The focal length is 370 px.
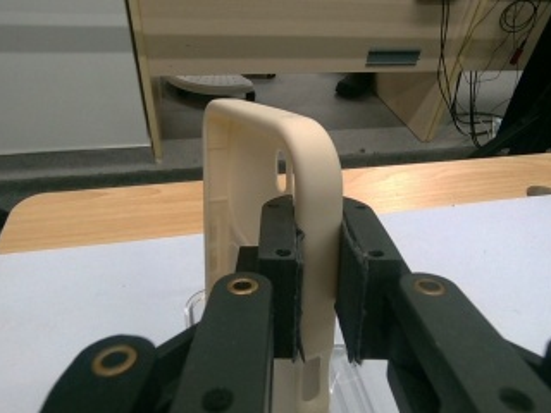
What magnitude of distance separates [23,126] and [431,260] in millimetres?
1373

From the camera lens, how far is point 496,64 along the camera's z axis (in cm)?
150.5

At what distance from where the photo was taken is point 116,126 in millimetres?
1305

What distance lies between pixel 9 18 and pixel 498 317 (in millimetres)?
1307

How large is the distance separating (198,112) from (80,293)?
5.150ft

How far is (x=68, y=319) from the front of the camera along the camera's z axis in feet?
0.792

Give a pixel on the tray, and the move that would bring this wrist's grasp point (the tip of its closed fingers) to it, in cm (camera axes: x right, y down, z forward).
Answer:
(193, 302), offset (-6.7, 6.0, 14.6)

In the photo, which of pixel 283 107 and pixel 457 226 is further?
pixel 283 107

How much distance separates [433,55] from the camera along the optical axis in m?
1.416

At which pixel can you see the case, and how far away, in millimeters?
(312, 162), 93 millimeters

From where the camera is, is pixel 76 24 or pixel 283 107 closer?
pixel 76 24

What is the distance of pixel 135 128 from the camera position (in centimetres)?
132.9

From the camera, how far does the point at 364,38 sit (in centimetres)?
131.2

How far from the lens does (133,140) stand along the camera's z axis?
1.359m

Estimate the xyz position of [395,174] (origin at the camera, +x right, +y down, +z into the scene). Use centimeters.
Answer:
(13.7, -3.7, 42.6)

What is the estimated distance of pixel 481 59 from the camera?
4.835ft

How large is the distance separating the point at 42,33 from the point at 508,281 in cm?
127.0

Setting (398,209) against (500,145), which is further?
(500,145)

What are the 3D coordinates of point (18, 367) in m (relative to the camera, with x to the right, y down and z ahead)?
(-0.151, 0.095, 0.217)
